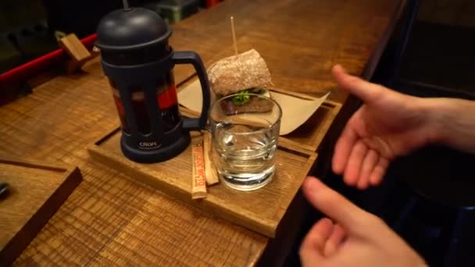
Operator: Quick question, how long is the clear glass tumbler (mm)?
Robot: 101 millimetres
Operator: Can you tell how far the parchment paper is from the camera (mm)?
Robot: 598 millimetres
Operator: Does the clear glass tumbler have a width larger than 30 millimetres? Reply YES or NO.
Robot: YES
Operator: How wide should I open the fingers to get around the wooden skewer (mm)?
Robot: 3 millimetres
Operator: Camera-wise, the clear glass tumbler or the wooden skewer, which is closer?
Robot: the clear glass tumbler
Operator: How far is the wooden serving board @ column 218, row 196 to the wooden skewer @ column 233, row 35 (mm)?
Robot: 244 millimetres
